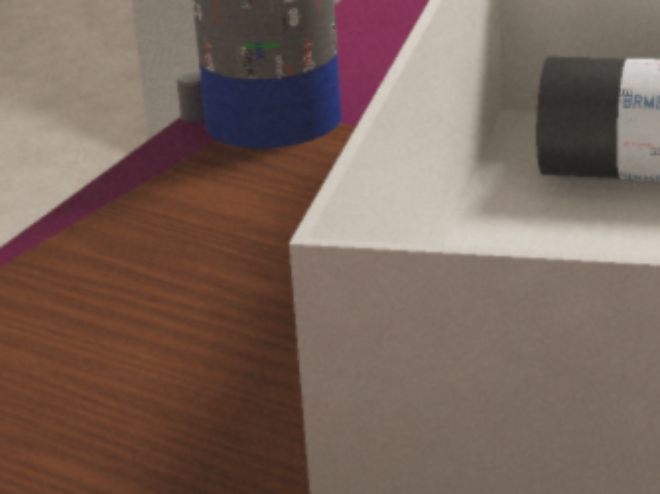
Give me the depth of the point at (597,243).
38.1 inches
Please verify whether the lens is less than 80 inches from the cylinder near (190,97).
yes
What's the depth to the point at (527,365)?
28.6 inches
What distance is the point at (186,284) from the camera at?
38.0 inches
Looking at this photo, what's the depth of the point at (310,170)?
42.1 inches
